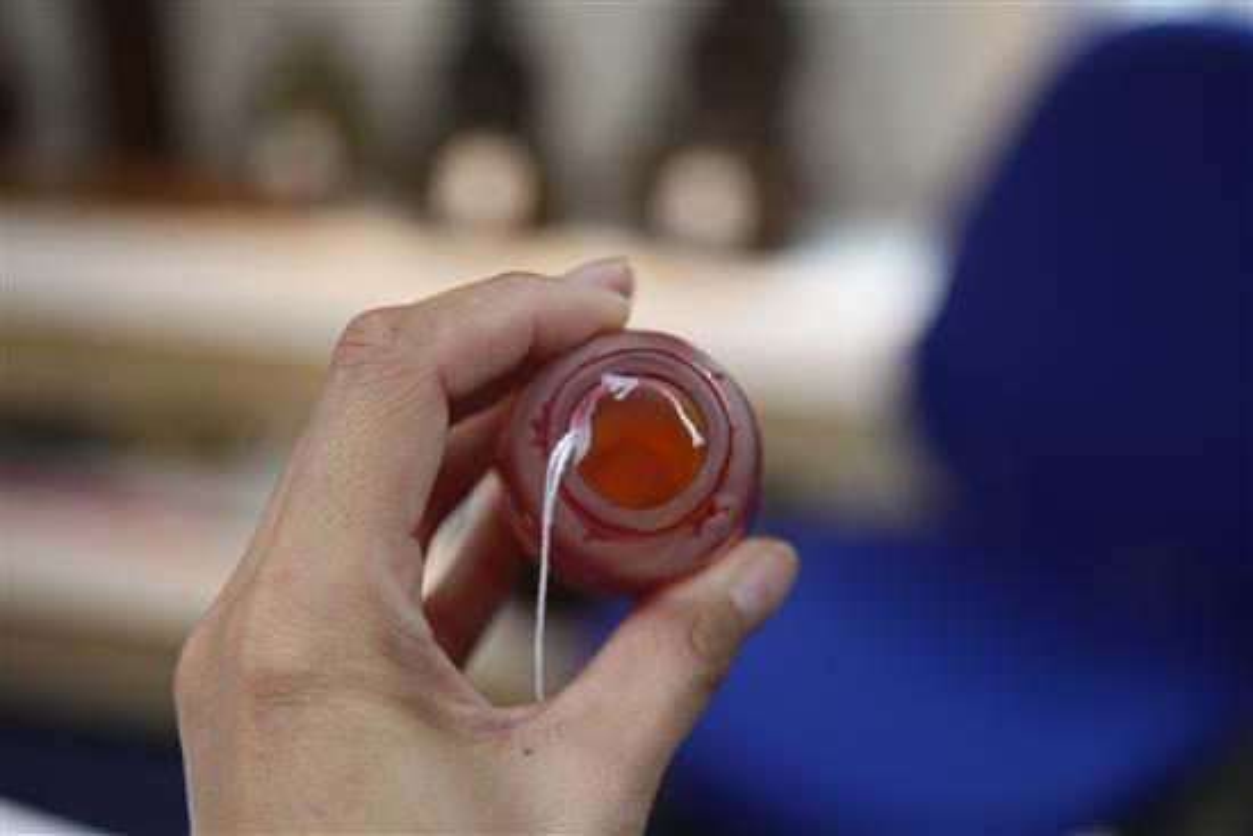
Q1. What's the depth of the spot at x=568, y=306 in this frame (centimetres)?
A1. Estimated at 36.0 centimeters.

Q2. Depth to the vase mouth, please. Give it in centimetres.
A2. Looks like 35.1 centimeters.

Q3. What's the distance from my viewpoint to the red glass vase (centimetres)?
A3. Its depth is about 35.1 centimeters.

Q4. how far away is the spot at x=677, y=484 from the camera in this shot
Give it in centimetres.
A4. It's 35.1 centimeters away.

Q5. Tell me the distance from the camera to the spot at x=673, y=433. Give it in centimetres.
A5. 35.0 centimeters, roughly.

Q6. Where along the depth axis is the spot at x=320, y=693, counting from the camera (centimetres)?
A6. The camera is 32.4 centimeters from the spot at x=320, y=693.

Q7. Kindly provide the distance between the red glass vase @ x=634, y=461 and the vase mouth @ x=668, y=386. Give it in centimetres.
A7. About 1.3 centimeters apart.

